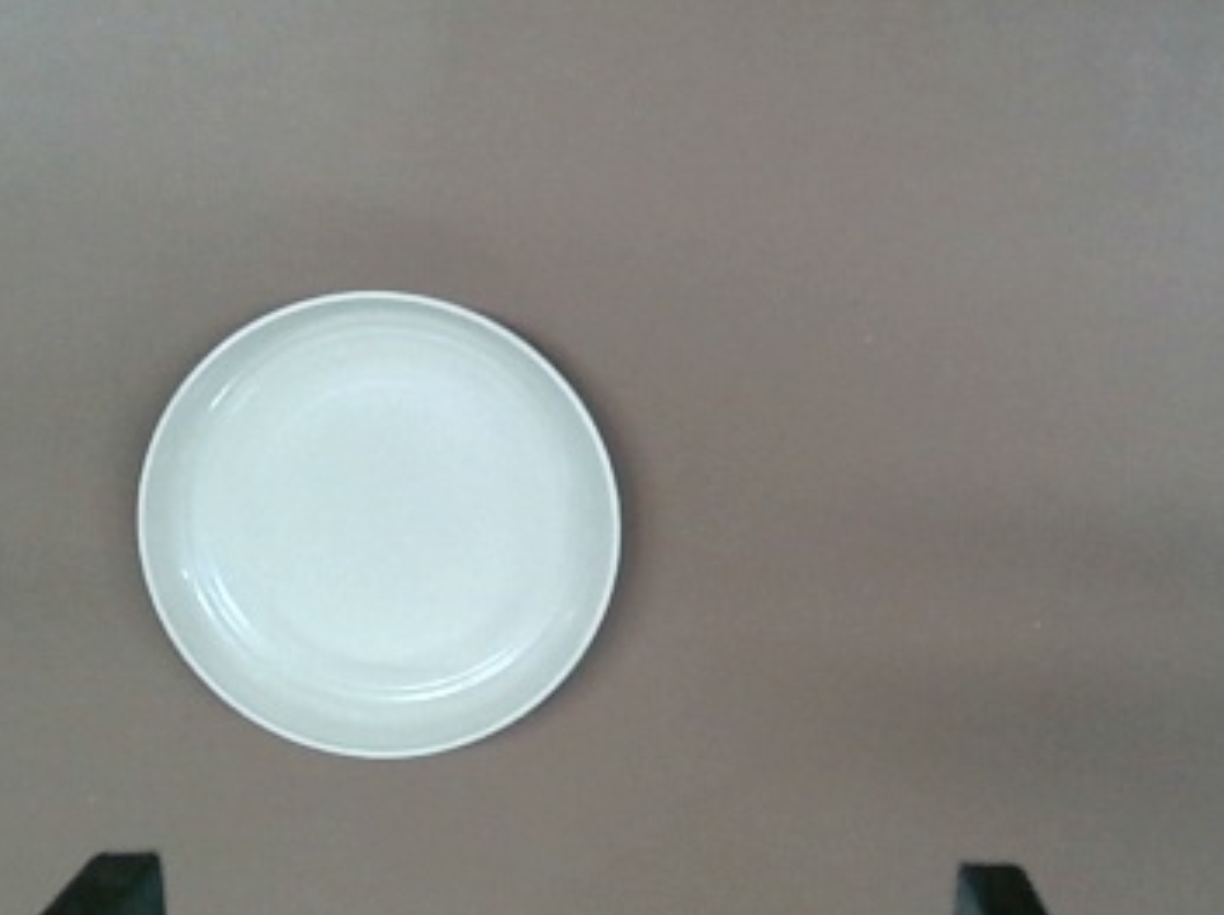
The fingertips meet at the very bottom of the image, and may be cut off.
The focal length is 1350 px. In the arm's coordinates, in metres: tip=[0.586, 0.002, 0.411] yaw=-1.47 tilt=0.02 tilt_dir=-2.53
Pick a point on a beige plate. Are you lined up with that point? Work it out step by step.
Beige plate: pixel (383, 525)
Going straight down, the gripper lands at: (616, 416)
Error right in the picture ≈ -0.101 m
Error up in the picture ≈ -0.045 m
Picture right, in the arm's axes = (cos(yaw), sin(yaw)) = (cos(-1.47), sin(-1.47)) = (0.101, -0.995)
Picture up, in the arm's axes = (-sin(yaw), cos(yaw)) = (0.995, 0.101)
Move = error right * picture right + error up * picture up = -0.101 * (0.101, -0.995) + (-0.045) * (0.995, 0.101) = (-0.055, 0.096) m
New position = tip + move = (0.586, 0.002) + (-0.055, 0.096) = (0.531, 0.098) m
Distance to move = sqrt((-0.055)^2 + 0.096^2) = 0.111 m
Lined up (within 0.02 m)? 0.111 >= 0.02, so no
